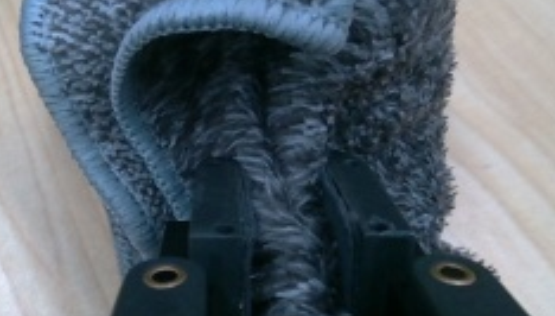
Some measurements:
Prompt: Say how far pixel (392, 255) is from pixel (207, 226). (in inches)
Response: The 3D distance between pixel (392, 255) and pixel (207, 226) comes to 1.1 in.

Prompt: Calculate the distance from pixel (482, 98) to pixel (202, 283). (in inches)
Response: The 3D distance between pixel (482, 98) and pixel (202, 283) comes to 5.2 in.

Prompt: If I drew a straight line from pixel (520, 286) to pixel (271, 169), how long would it be? (in inches)
Response: A string stretched from pixel (520, 286) to pixel (271, 169) would measure 3.5 in.

Prompt: What distance is pixel (520, 286) from the camera at? (in inches)
Response: Seen from the camera, pixel (520, 286) lies at a depth of 5.6 in.

Prompt: How far into the scene is pixel (392, 255), counting from the camera? (in inches)
Response: The depth of pixel (392, 255) is 3.0 in.

Prompt: What's the depth to pixel (202, 283)? (in inches)
Response: The estimated depth of pixel (202, 283) from the camera is 2.6 in.

